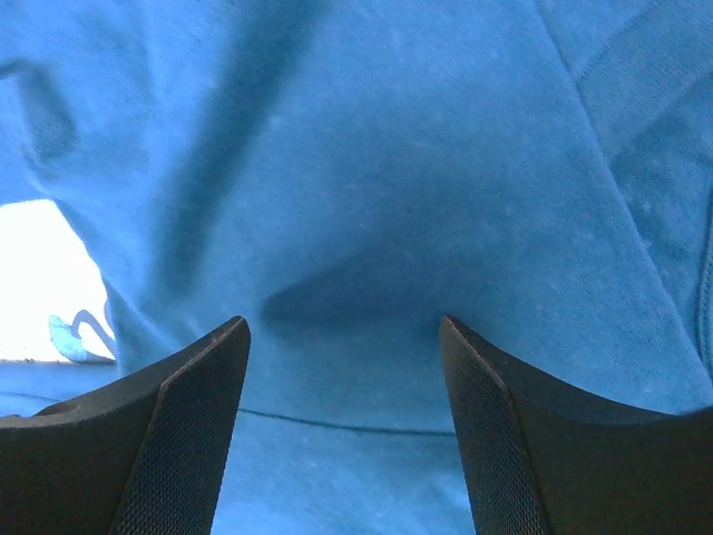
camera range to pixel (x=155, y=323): 16.6 cm
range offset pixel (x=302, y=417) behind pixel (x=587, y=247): 4.3 cm
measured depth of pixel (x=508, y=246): 13.4 cm
